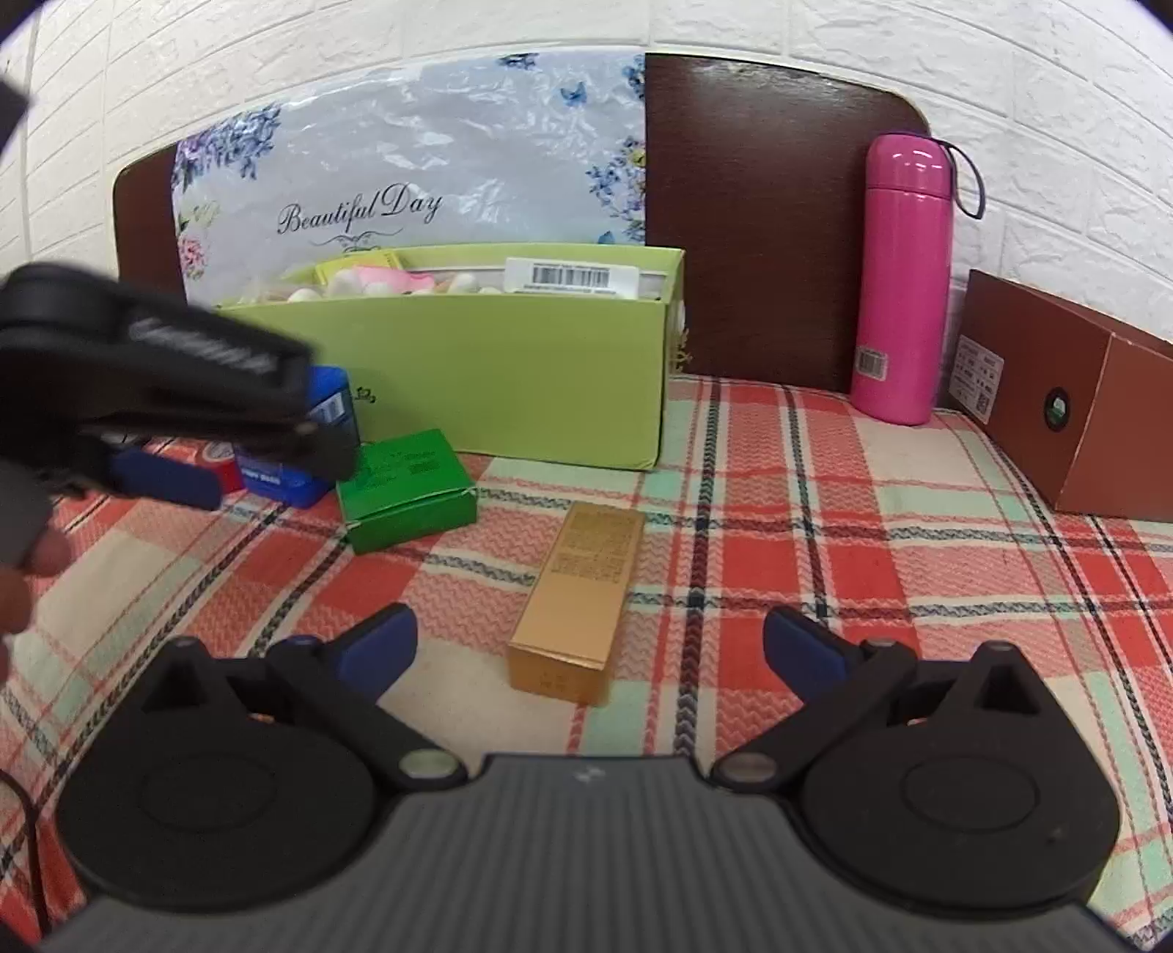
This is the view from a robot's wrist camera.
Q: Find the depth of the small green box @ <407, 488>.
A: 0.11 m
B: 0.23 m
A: B: 0.23 m
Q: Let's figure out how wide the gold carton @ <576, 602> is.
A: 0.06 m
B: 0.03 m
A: B: 0.03 m
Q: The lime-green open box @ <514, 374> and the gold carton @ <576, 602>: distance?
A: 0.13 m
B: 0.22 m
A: A: 0.13 m
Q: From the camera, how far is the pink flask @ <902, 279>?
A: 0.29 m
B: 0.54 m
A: A: 0.29 m
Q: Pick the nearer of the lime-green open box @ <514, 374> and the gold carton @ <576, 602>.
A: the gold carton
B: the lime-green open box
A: A: the gold carton
